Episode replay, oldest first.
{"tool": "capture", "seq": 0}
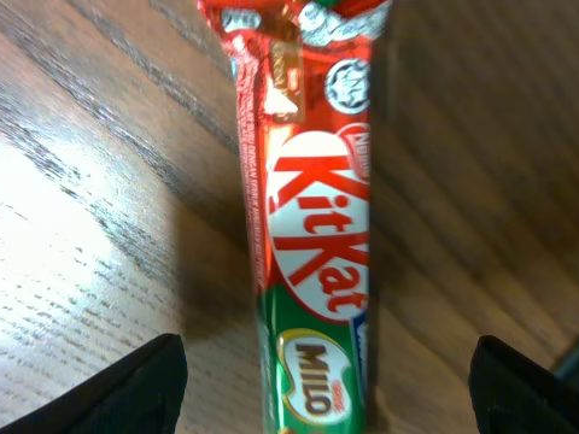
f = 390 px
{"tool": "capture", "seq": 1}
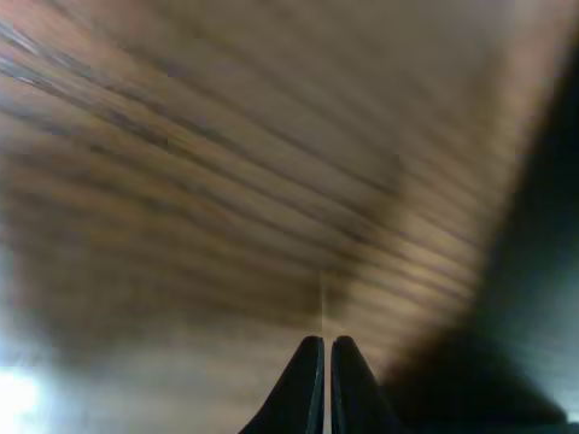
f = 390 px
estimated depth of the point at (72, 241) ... 70mm
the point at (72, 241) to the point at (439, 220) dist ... 87mm
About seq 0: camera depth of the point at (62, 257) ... 97mm
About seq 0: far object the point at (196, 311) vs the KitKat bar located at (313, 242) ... The point at (196, 311)
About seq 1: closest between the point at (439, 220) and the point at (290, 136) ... The point at (290, 136)
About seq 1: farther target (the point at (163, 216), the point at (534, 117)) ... The point at (534, 117)
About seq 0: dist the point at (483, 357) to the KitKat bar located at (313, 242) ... 48mm
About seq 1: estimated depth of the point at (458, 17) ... 84mm
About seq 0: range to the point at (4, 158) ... 90mm
